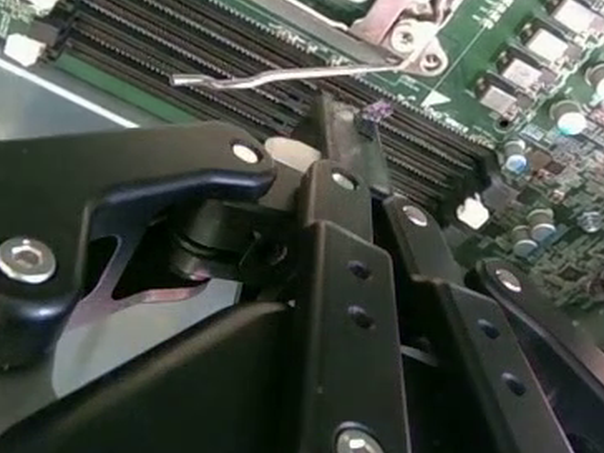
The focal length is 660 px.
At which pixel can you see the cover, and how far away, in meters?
[420,14], 0.176 meters

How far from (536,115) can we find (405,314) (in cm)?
12.1

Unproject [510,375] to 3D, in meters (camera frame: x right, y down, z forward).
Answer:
(0.027, 0.019, 0.087)

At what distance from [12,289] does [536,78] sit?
0.528 ft

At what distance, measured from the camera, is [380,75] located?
0.197 m

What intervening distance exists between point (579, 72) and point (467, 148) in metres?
0.040

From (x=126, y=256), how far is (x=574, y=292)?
20.3cm

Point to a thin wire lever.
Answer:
(301,73)

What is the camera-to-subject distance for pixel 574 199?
223 mm

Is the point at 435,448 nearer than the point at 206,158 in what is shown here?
Yes

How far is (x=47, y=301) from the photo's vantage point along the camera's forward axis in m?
0.069

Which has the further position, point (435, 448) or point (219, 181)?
point (219, 181)

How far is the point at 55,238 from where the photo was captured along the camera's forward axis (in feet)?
0.249

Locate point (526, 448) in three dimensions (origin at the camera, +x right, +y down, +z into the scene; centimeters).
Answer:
(2.5, 2.5, 7.6)

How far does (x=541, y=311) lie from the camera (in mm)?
114

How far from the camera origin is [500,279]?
118mm

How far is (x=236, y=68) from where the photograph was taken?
19.8 cm

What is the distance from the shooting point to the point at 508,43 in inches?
7.32

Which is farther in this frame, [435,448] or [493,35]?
[493,35]
